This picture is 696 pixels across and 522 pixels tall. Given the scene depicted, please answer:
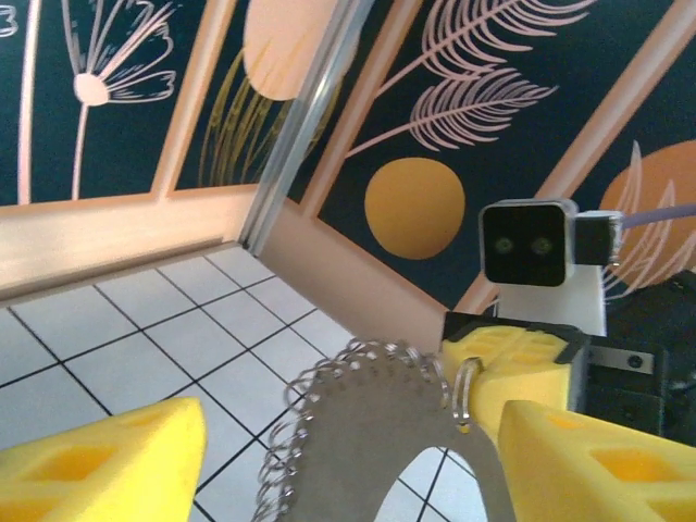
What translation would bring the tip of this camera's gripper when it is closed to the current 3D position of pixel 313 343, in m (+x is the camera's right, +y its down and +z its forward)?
(-0.052, 0.092, 0.587)

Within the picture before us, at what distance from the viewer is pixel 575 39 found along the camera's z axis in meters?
0.589

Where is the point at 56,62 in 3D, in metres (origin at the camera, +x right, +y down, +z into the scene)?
(-0.274, -0.190, 0.402)

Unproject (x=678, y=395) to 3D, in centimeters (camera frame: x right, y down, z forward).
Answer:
(18.6, 7.4, 23.8)

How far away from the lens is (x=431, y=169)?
0.716m

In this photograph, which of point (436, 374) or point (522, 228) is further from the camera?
point (522, 228)

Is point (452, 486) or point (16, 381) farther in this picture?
point (452, 486)

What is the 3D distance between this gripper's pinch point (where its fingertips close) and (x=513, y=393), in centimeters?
7.9

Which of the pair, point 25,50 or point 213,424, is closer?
point 25,50

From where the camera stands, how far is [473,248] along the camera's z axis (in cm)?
71.3

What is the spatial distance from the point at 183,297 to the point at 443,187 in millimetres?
444

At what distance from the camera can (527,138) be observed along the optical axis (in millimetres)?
642

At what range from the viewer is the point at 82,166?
19.23 inches

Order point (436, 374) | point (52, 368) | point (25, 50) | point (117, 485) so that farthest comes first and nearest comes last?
point (52, 368), point (25, 50), point (436, 374), point (117, 485)

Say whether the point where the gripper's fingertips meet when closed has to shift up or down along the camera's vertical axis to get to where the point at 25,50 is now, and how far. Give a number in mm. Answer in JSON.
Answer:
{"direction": "up", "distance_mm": 222}

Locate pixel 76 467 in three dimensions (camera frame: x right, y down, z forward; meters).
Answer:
(-0.046, 0.035, 0.072)

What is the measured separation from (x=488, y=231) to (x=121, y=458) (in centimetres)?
19.7

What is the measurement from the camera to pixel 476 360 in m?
0.158

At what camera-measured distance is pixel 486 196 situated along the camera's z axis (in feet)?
2.253

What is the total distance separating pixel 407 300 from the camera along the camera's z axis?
783 mm

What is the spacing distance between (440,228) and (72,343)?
55.2 cm

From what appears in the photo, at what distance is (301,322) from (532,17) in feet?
1.873

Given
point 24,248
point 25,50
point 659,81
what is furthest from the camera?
point 659,81

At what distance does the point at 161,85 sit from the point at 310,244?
40.8 centimetres

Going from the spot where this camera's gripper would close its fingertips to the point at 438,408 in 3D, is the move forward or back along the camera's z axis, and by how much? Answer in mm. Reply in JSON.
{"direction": "forward", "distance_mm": 58}

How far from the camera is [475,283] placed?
72.4 centimetres

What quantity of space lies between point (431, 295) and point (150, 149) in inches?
19.62
